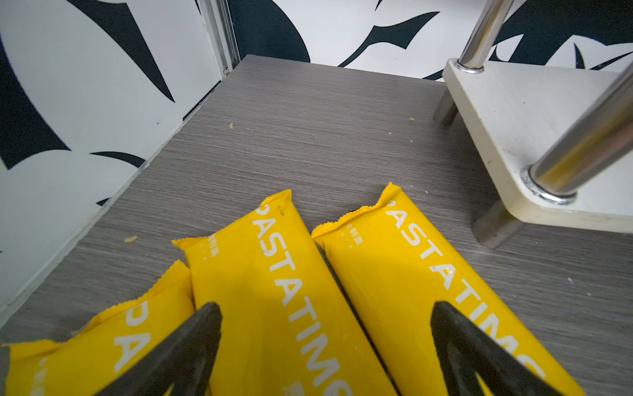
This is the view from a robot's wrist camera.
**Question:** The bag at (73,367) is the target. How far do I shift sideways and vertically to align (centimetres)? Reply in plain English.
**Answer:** The end effector points straight at the bag at (73,367) after shifting 12.1 centimeters left and 3.3 centimeters down.

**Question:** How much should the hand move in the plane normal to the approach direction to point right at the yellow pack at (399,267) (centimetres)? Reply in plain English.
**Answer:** Aligning the claw with the yellow pack at (399,267) in gripper coordinates takes 5.2 centimeters right and 2.3 centimeters down.

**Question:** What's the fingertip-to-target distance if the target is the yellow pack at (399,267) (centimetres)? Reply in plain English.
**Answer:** Measured at the fingertips, my distance to the yellow pack at (399,267) is 7.5 centimeters.

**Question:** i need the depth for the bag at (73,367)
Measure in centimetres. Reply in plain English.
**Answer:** The bag at (73,367) sits 10.8 centimeters from the camera.

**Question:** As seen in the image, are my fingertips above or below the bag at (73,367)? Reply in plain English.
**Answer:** In the image, the fingertips are above the bag at (73,367).

